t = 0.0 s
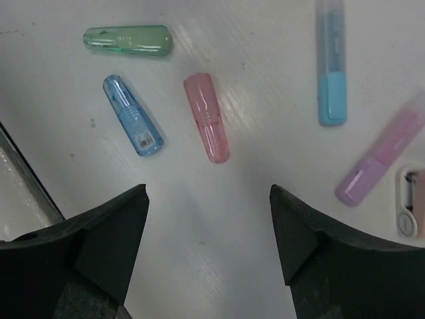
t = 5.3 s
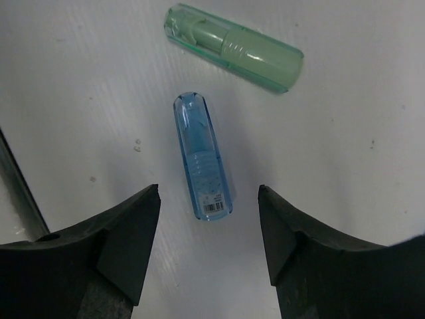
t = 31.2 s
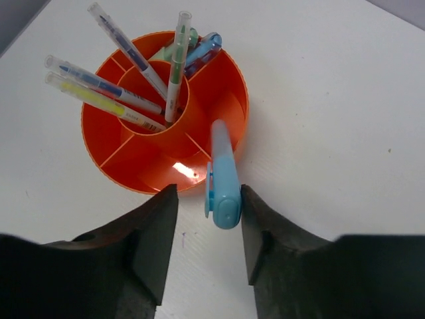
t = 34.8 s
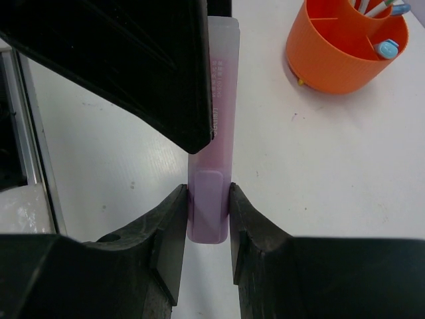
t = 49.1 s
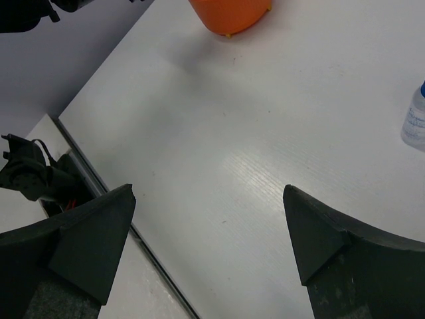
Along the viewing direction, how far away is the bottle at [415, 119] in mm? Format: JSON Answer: {"value_mm": 258}
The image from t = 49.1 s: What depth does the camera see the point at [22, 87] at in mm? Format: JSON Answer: {"value_mm": 629}
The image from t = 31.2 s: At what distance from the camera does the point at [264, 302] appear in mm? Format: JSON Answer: {"value_mm": 83}
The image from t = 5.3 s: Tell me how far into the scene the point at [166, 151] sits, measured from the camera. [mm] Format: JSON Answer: {"value_mm": 174}
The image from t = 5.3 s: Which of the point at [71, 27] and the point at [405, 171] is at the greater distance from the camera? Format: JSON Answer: {"value": "point at [405, 171]"}
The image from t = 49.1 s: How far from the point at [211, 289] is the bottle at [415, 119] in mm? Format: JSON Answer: {"value_mm": 306}
